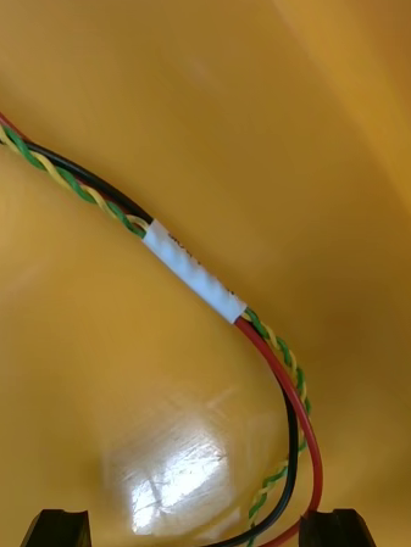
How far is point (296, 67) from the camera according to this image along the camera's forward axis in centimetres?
8.3

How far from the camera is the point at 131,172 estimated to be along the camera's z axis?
0.09 meters

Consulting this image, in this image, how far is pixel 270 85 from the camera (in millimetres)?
83

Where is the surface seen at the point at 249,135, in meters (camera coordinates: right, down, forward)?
(0.008, -0.024, 0.086)

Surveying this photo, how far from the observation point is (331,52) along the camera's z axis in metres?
0.08

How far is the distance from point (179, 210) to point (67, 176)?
0.81 inches

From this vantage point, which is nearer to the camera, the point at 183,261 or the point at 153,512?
the point at 183,261

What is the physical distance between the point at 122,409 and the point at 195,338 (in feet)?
0.08

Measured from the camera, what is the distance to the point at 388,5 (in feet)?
0.26

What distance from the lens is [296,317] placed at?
9.9 cm

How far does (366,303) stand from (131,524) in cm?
7.7

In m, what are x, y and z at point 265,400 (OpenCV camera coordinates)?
(0.013, 0.028, 0.105)

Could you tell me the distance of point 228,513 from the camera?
11.6 cm

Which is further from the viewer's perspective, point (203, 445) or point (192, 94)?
point (203, 445)

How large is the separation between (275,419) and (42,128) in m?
0.08

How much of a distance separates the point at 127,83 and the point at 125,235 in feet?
0.09

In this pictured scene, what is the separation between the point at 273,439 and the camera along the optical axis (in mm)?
109

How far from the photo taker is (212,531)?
0.12 metres

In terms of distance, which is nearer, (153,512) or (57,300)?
(57,300)

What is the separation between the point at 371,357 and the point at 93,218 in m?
0.07

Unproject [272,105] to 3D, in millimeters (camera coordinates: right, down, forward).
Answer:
(12, -29, 84)
